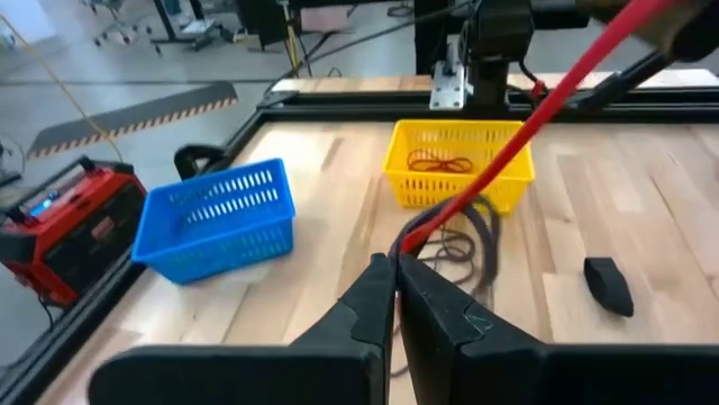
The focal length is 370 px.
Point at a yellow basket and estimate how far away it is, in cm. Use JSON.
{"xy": [447, 140], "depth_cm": 46.0}
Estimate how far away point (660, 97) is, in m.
0.518
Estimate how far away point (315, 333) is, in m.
0.061
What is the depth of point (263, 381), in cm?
3.5
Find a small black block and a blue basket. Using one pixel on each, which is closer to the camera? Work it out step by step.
Small black block: pixel (602, 275), depth ≈ 30.0 cm
Blue basket: pixel (216, 223), depth ≈ 43.0 cm
Compare the depths: 30.0 < 43.0
Answer: small black block
